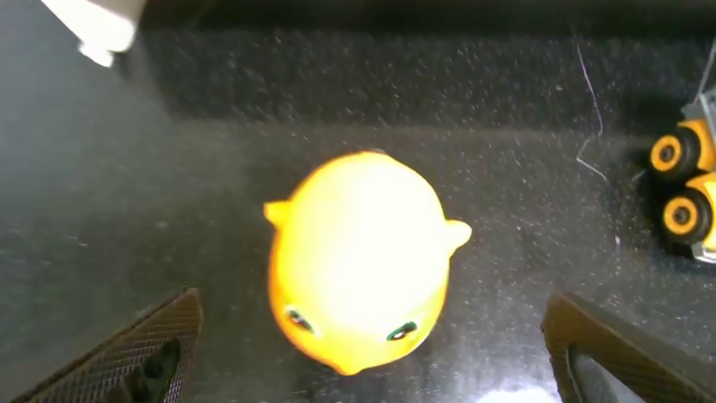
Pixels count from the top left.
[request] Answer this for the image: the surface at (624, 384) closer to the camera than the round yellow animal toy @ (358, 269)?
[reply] yes
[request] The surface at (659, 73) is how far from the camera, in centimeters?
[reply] 27.5 centimeters
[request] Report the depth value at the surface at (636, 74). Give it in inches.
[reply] 10.8 inches
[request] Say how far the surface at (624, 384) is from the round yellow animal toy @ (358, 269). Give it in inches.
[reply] 2.4 inches
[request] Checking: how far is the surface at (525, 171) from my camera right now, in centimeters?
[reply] 25.2 centimeters
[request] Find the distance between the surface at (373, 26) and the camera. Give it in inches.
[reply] 11.8 inches
